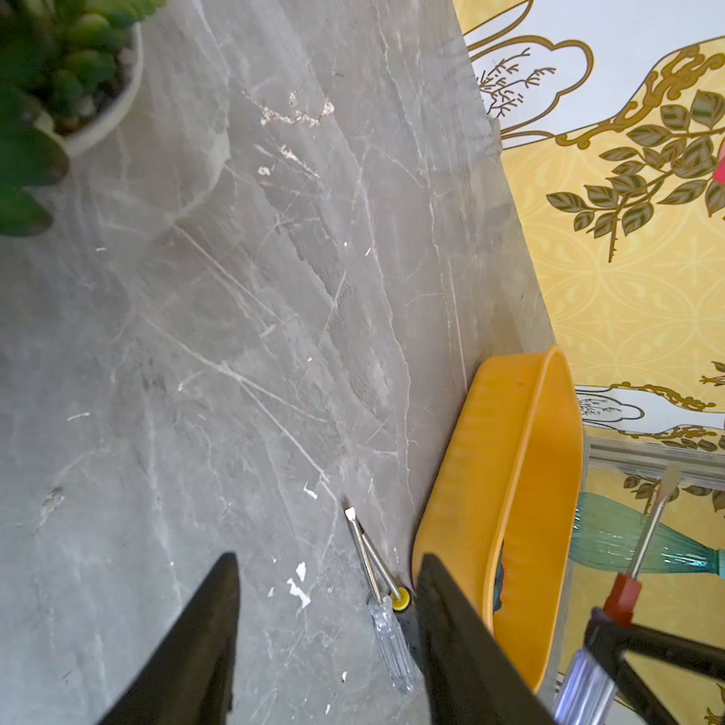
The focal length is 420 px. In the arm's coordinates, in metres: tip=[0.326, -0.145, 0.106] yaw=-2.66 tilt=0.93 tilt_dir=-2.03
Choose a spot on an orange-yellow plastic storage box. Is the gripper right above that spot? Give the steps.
Orange-yellow plastic storage box: at (507, 483)
Where the gripper would land: (132, 482)
Error right in the picture ~ 0.230 m
Error up in the picture ~ -0.038 m
Picture right, in the arm's axes = (cos(yaw), sin(yaw)) = (cos(-2.66), sin(-2.66)) = (-0.886, -0.463)
Picture up, in the arm's axes = (-sin(yaw), cos(yaw)) = (0.463, -0.886)
Move = error right * picture right + error up * picture up = 0.230 * (-0.886, -0.463) + (-0.038) * (0.463, -0.886) = (-0.221, -0.073) m
Goal = tip + move = (0.326, -0.145) + (-0.221, -0.073) = (0.105, -0.218) m
Distance to move = sqrt((-0.221)**2 + (-0.073)**2) = 0.233 m
Lined up (within 0.02 m)? 0.233 >= 0.02, so no
